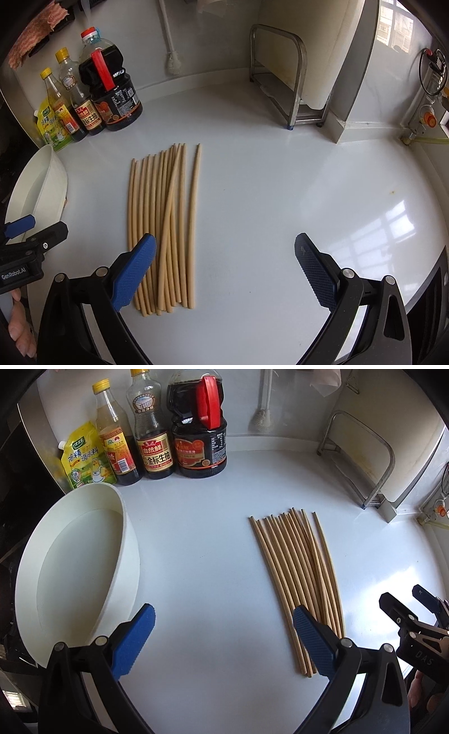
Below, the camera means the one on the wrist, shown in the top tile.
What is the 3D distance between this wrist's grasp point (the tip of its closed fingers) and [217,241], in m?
0.072

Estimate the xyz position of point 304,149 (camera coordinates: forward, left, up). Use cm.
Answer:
(25.9, -13.2, 6.7)

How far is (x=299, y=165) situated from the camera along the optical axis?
24.4 centimetres

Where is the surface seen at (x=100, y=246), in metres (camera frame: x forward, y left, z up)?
(0.197, 0.185, -0.082)

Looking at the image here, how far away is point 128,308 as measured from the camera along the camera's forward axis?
15.5 centimetres

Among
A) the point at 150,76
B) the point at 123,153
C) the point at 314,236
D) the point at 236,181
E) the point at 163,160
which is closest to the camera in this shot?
the point at 314,236

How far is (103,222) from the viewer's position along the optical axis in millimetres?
216

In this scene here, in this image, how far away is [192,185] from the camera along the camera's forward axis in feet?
0.773

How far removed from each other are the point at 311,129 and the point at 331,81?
0.416 ft

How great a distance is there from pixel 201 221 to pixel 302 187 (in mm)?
144

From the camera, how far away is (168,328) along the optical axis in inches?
5.66

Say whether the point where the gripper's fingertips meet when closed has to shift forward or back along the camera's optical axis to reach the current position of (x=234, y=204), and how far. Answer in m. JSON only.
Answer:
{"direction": "forward", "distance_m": 0.090}

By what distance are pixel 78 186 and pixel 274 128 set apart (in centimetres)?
40.2

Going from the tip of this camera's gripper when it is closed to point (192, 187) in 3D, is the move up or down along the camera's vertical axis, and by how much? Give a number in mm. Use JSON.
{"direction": "up", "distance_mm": 41}

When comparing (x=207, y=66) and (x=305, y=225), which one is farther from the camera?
(x=207, y=66)

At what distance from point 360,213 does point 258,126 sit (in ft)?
0.740

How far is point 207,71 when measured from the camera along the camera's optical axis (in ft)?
1.164

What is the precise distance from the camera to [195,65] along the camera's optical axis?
1.092 feet

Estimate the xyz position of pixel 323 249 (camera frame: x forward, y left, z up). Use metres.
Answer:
(0.180, -0.122, -0.073)

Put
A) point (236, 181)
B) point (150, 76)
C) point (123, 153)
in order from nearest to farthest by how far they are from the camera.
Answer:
point (236, 181), point (123, 153), point (150, 76)

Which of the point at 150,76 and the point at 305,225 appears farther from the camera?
the point at 150,76

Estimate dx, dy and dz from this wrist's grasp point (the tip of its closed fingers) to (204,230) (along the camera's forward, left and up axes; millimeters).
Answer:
(76, 26, -12)

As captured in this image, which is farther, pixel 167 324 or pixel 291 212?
pixel 291 212

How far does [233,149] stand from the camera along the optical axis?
267 mm

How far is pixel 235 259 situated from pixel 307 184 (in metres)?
0.143

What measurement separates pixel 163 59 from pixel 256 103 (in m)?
0.248

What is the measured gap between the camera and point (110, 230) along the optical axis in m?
0.210
